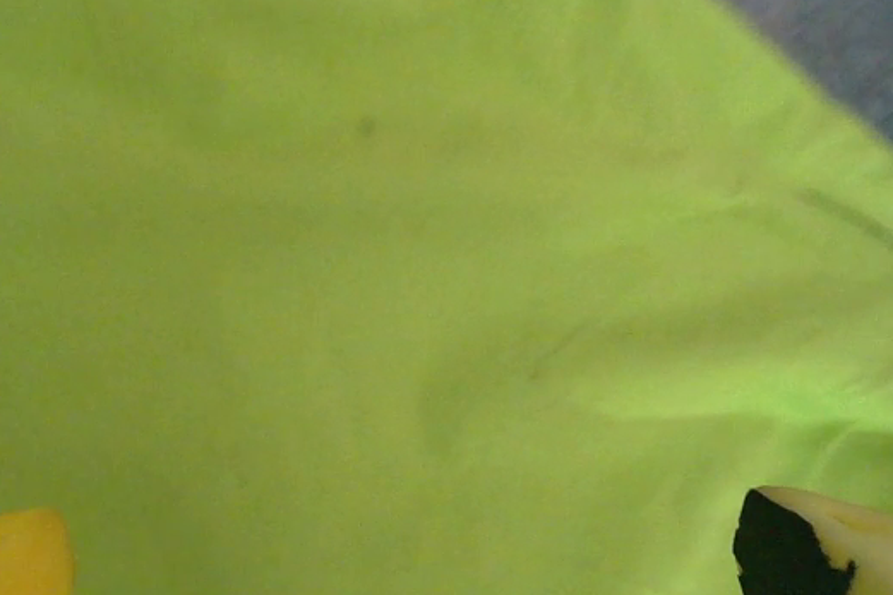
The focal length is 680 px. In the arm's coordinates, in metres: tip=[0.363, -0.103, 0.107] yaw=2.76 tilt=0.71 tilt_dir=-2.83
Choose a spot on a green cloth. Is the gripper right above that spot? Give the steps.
Green cloth: at (348, 230)
Spot straight below the gripper: (206, 408)
Gap right in the picture ≈ 0.041 m
Gap up in the picture ≈ 0.046 m
Picture right, in the arm's axes = (cos(yaw), sin(yaw)) = (cos(2.76), sin(2.76)) = (-0.928, 0.372)
Picture up, in the arm's axes = (-sin(yaw), cos(yaw)) = (-0.372, -0.928)
Move = gap right × picture right + gap up × picture up = 0.041 × (-0.928, 0.372) + 0.046 × (-0.372, -0.928) = (-0.055, -0.027) m
New position = tip + move = (0.363, -0.103) + (-0.055, -0.027) = (0.308, -0.130) m
Length of the move = √((-0.055)² + (-0.027)²) = 0.061 m
Lined up (within 0.02 m)? 0.061 ≥ 0.02, so no
